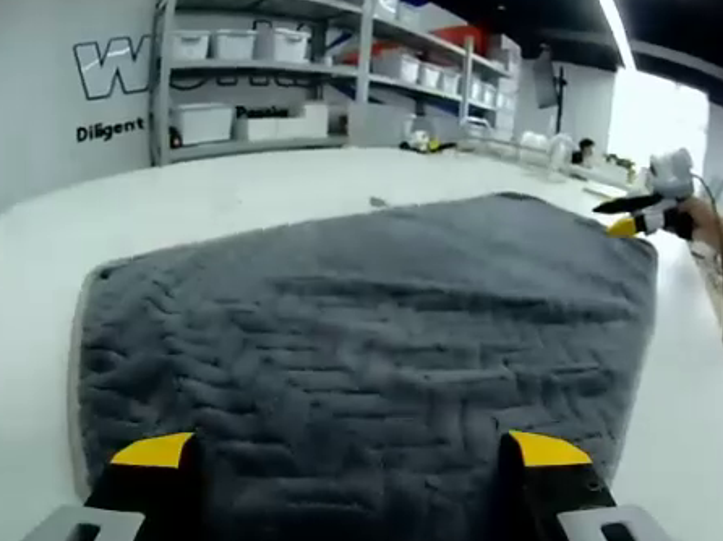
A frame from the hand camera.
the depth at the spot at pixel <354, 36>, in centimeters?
around 283.2 centimeters
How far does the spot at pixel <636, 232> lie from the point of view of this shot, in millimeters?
around 364 millimeters
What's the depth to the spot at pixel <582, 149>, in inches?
around 138.7 inches
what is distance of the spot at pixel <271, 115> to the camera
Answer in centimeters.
around 268.5 centimeters
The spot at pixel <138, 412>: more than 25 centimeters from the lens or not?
no
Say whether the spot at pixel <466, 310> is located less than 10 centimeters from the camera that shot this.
no
